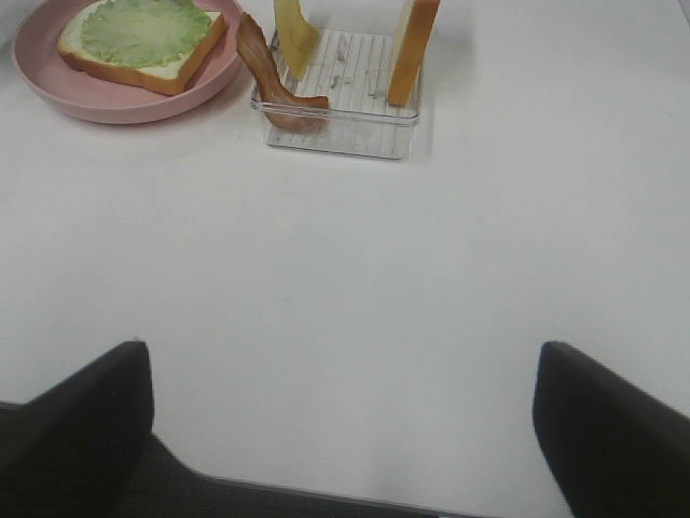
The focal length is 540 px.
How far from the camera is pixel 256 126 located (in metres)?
0.460

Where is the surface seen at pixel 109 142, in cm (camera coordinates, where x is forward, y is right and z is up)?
(44.5, -19.3, 8.0)

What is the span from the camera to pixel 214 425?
315 mm

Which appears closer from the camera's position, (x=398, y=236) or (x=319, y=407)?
(x=319, y=407)

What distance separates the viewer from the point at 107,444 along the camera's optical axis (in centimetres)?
9.9

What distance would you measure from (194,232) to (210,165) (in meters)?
0.067

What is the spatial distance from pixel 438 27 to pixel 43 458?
549 mm

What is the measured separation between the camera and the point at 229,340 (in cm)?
34.6

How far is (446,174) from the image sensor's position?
43.4 cm

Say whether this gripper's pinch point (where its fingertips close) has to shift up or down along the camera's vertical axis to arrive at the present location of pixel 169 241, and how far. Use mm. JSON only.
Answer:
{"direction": "up", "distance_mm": 31}

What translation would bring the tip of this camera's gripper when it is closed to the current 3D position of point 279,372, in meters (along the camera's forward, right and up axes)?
(0.214, -0.041, -0.051)

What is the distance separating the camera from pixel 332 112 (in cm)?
40.9

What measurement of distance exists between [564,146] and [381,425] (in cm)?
28.4

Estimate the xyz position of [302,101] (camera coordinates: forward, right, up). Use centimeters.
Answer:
(44.5, -3.5, 11.4)

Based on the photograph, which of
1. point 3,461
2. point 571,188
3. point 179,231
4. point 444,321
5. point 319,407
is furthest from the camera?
point 571,188

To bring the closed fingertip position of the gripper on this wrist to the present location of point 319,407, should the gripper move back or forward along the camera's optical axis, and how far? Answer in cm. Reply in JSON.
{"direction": "forward", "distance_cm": 20.2}

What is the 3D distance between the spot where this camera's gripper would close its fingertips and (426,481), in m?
0.212

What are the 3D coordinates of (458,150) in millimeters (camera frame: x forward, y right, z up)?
(450, 94, 75)

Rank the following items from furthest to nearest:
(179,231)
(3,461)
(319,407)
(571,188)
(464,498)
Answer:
(571,188), (179,231), (319,407), (464,498), (3,461)

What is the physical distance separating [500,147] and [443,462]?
26.1cm

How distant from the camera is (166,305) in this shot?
0.359 m

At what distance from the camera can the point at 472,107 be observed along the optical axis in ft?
1.578

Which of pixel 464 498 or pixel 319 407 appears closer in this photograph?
pixel 464 498

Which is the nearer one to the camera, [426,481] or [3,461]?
[3,461]

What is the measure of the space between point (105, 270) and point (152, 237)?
3.8 centimetres

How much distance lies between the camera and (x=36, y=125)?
45.3 cm

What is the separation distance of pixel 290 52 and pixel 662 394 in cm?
38.5
